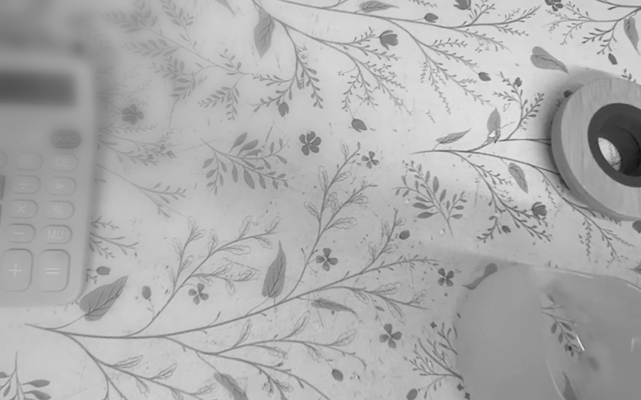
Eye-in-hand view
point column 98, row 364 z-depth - 11.2 inches
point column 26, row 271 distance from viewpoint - 10.9 inches
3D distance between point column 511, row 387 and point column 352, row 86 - 8.4 inches
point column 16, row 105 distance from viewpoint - 11.2 inches
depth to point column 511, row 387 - 10.4 inches
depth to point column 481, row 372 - 11.1 inches
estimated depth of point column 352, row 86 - 14.0 inches
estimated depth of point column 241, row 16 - 14.0 inches
